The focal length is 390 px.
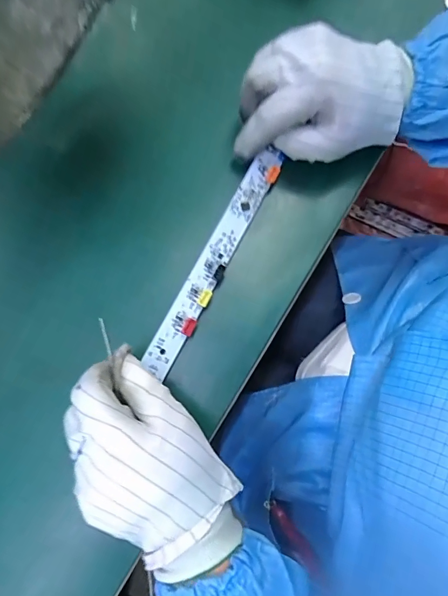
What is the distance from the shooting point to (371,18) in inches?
18.19

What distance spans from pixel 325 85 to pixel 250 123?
59mm

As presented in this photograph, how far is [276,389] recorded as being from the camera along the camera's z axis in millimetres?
421

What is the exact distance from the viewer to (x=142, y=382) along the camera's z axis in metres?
0.26

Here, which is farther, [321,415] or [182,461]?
[321,415]

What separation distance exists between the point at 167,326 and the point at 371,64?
0.781ft

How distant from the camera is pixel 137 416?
0.807 feet

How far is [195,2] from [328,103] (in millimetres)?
226

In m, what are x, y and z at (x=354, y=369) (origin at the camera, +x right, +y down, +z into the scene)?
(0.101, 0.056, 0.305)

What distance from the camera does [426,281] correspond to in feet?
1.31

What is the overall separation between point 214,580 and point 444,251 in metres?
0.40

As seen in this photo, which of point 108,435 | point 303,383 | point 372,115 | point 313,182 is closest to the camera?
point 108,435

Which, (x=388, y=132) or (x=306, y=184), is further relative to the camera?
(x=306, y=184)

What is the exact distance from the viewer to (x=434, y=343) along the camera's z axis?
21.3 centimetres

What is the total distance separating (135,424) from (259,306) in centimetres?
16.1

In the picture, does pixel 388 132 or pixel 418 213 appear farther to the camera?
pixel 418 213

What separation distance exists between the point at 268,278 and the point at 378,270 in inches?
7.10

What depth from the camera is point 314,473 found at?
1.152 ft

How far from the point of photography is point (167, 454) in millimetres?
227

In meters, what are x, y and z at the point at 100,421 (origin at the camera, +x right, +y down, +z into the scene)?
(-0.072, 0.072, 0.227)

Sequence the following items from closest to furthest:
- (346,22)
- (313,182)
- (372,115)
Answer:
1. (372,115)
2. (313,182)
3. (346,22)

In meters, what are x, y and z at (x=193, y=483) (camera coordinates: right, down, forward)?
(-0.018, 0.109, 0.231)

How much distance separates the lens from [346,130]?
286 mm
